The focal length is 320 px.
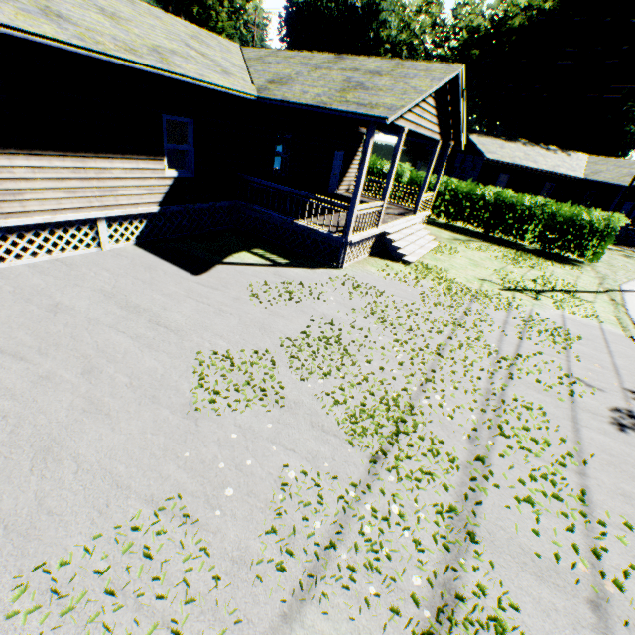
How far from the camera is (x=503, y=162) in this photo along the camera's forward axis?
1081 inches

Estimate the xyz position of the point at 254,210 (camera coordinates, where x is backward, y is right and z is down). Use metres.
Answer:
(-11.77, -2.33, -3.95)

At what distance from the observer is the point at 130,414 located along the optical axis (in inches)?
178

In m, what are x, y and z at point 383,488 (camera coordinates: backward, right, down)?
(-4.21, 0.87, 2.27)

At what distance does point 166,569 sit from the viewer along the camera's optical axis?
3092 millimetres

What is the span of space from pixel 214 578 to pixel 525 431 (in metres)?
5.34

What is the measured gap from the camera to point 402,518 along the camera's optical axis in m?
3.88

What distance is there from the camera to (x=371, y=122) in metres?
8.68

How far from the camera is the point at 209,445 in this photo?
4305 mm

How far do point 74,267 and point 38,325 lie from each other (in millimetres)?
2648

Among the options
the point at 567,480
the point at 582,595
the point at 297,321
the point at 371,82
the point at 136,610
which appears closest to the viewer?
the point at 136,610

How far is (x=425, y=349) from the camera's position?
737 centimetres

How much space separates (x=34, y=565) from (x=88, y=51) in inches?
320

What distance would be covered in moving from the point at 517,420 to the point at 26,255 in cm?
1124

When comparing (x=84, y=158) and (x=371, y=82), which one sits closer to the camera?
(x=84, y=158)

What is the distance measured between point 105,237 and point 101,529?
7.94 meters

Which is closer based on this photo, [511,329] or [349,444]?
[349,444]

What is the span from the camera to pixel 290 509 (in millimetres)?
3775

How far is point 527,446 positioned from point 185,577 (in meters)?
5.29

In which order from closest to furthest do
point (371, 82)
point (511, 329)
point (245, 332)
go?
point (245, 332)
point (511, 329)
point (371, 82)

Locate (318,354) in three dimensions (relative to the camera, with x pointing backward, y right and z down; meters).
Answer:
(-6.50, 0.03, 0.76)

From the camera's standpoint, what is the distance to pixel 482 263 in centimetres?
1470

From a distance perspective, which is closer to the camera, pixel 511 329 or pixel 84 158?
pixel 84 158
